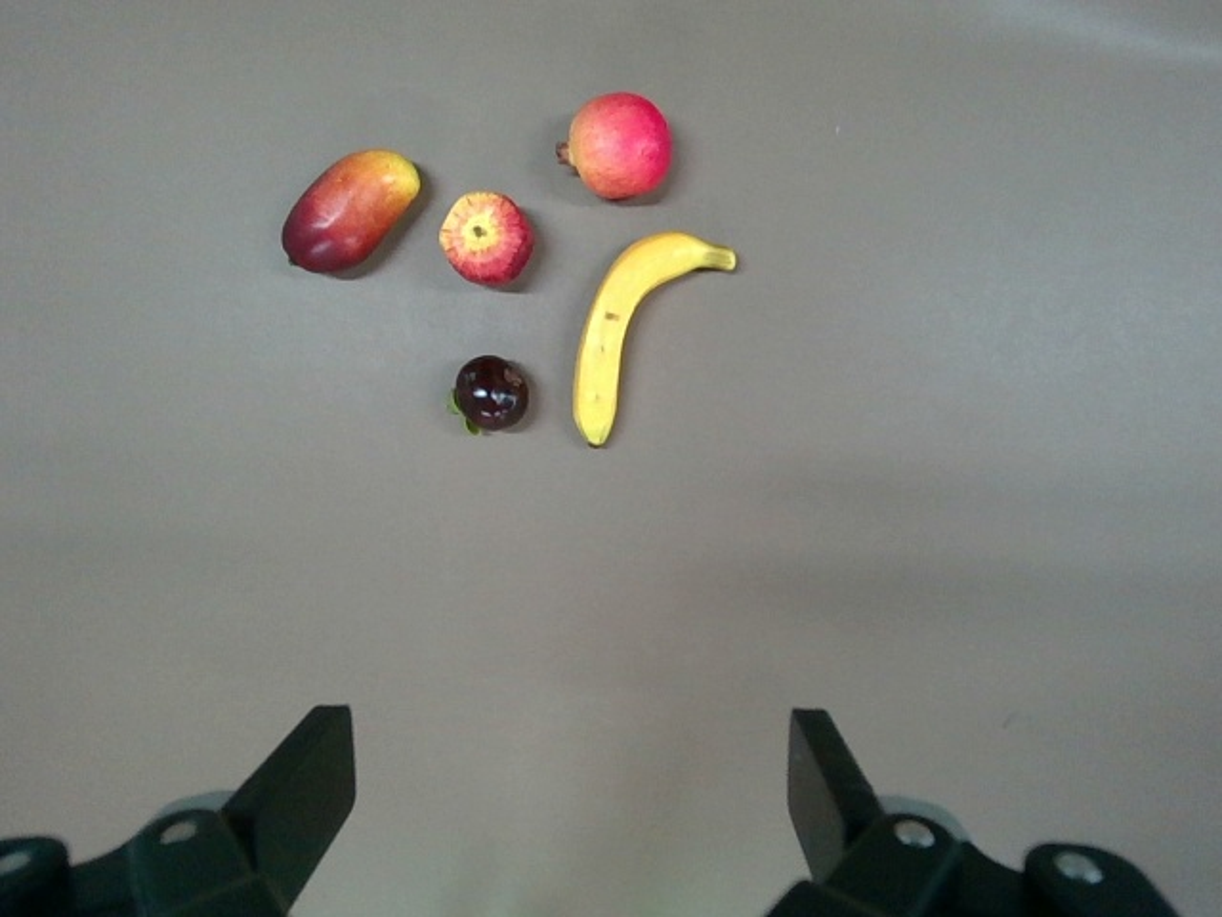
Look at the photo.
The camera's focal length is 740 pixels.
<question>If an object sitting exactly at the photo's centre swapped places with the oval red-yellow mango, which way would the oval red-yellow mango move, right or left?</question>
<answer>right</answer>
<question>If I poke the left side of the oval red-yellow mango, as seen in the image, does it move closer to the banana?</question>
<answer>yes</answer>
